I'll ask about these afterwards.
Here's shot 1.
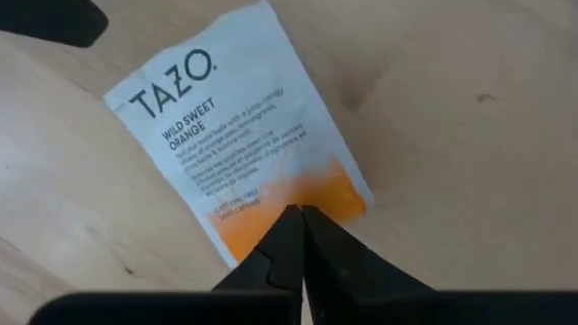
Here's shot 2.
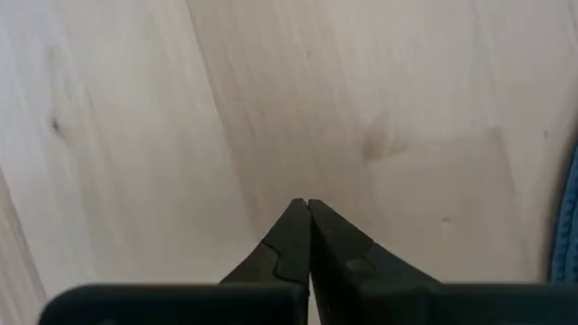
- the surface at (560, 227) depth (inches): 4.6
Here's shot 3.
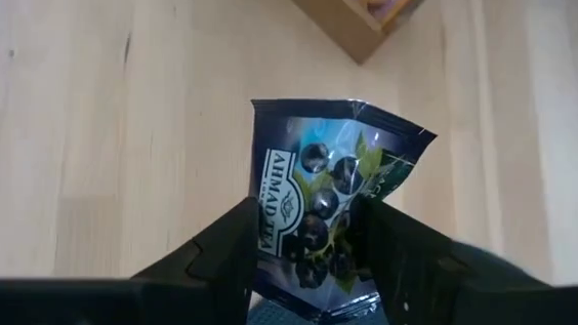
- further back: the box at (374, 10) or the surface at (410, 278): box at (374, 10)
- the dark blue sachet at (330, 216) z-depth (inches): 3.8
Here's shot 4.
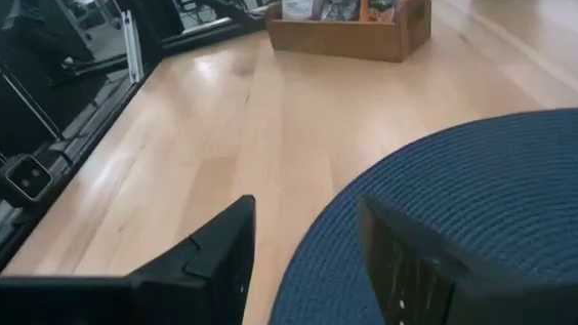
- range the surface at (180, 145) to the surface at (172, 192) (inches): 3.5
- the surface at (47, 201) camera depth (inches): 14.7
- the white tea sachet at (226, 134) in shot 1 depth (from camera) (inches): 4.4
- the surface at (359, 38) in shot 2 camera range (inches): 4.6
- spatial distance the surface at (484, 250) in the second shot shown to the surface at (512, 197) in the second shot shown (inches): 0.8
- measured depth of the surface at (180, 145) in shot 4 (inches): 15.9
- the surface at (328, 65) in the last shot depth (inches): 18.6
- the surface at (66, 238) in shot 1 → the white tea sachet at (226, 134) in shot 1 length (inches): 3.9
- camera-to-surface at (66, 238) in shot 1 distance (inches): 5.8
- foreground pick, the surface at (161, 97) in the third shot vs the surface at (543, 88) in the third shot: surface at (161, 97) in the third shot
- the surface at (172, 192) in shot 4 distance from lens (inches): 13.2
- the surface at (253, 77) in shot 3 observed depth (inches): 11.2
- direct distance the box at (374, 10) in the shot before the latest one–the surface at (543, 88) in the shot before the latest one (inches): 8.0
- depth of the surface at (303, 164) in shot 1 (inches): 4.4
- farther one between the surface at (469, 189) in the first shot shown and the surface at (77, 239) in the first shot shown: surface at (77, 239) in the first shot shown
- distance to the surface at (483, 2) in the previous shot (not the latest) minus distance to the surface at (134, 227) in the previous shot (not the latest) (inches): 3.4
